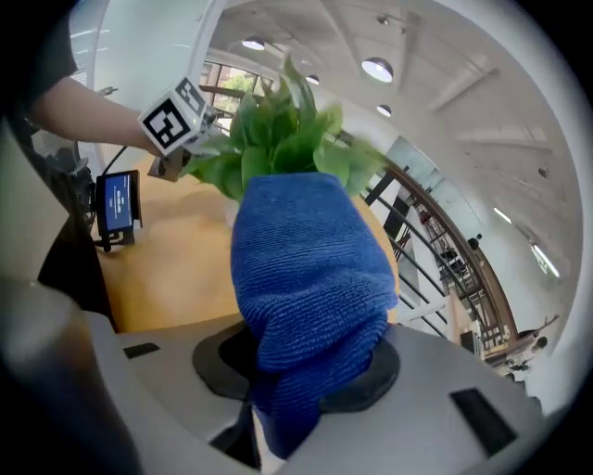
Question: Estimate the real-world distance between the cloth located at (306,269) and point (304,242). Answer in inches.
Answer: Approximately 0.6 in.

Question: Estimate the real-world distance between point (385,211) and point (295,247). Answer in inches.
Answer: Approximately 150.3 in.

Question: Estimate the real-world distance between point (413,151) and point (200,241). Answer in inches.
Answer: Approximately 231.3 in.

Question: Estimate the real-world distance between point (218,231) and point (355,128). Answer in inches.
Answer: Approximately 219.7 in.

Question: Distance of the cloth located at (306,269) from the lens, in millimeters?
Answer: Roughly 70 mm from the viewpoint.

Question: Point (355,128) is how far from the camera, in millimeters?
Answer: 3859 mm or so.

